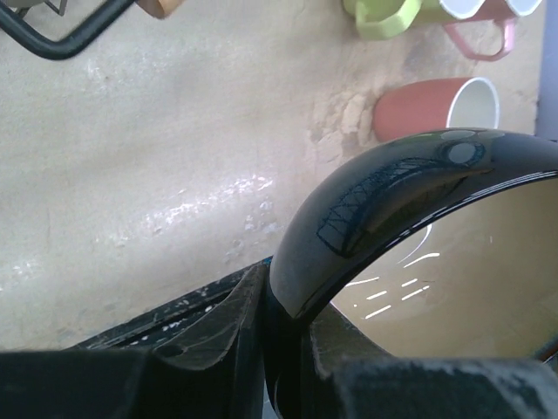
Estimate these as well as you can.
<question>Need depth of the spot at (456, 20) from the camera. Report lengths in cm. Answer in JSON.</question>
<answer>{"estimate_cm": 28.6}</answer>
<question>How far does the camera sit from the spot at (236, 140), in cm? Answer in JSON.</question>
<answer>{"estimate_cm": 33.2}</answer>
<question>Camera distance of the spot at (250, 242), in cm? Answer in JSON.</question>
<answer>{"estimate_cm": 36.4}</answer>
